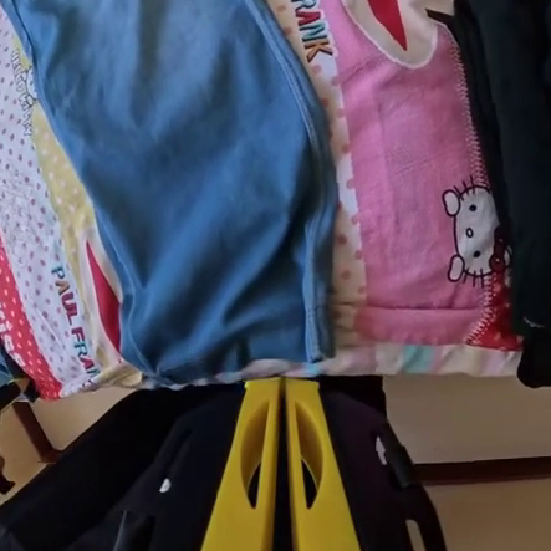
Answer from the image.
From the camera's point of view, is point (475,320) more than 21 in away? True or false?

False.

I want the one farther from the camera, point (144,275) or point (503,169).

Point (144,275).

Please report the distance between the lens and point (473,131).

10.4 in.

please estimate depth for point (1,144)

14.2 in.

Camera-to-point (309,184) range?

11.3 in.

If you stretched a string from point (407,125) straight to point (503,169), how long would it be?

3.2 in.

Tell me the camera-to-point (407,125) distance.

10.6 in.

